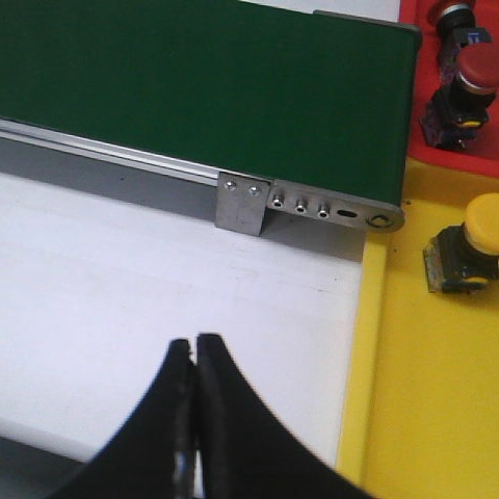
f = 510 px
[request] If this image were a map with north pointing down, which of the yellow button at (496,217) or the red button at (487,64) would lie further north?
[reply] the yellow button
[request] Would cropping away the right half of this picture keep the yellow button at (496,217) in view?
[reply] no
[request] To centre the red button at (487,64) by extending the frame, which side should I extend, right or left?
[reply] right
